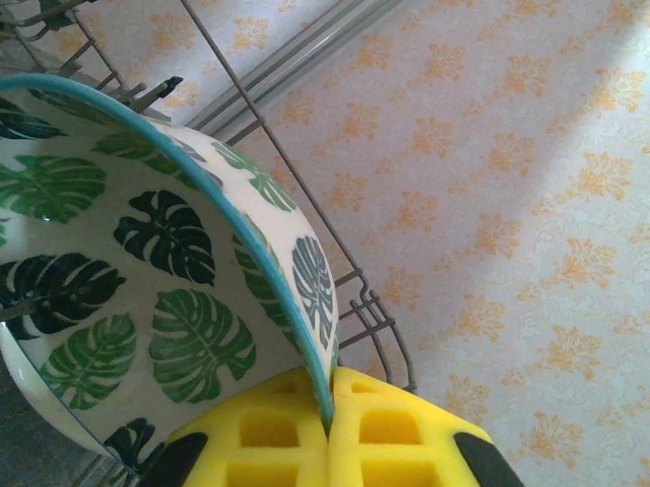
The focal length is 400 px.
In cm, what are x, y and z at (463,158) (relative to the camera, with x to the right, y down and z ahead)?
(16.0, -9.7, 47.0)

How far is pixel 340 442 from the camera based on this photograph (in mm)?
61

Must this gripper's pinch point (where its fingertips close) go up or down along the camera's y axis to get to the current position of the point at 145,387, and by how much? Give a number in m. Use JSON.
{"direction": "down", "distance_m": 0.019}

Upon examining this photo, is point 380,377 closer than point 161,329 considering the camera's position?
No

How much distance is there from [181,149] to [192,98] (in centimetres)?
53.3

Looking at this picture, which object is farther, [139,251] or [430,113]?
[430,113]

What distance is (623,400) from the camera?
0.396 m

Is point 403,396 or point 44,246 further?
point 44,246

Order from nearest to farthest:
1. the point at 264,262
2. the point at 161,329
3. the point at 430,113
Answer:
the point at 264,262, the point at 161,329, the point at 430,113

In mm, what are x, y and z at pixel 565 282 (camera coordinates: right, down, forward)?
(253, 45, 422)

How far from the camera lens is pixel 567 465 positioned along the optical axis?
16.02 inches

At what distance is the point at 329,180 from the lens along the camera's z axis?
0.528m

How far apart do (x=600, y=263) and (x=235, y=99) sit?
19.42 inches

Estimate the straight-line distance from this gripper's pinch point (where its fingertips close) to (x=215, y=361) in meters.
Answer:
0.066

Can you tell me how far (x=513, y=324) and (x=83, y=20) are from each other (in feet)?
1.781

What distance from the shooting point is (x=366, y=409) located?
0.071 meters

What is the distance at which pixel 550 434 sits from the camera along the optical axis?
41.4 centimetres

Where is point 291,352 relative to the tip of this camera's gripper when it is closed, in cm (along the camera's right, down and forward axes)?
(-1.3, 0.2, 3.7)

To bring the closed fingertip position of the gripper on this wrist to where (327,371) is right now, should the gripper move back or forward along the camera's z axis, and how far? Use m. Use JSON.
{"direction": "back", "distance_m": 0.019}

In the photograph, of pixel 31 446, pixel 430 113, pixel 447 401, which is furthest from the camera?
pixel 430 113

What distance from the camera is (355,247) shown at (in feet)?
1.665

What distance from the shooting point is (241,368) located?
0.461 feet

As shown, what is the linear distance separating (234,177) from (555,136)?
0.459 metres

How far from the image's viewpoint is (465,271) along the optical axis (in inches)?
18.05

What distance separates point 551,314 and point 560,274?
4.4 centimetres

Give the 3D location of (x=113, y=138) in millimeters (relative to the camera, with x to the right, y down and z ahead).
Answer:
(-56, -27, 103)

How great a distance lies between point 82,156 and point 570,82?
49.3 cm
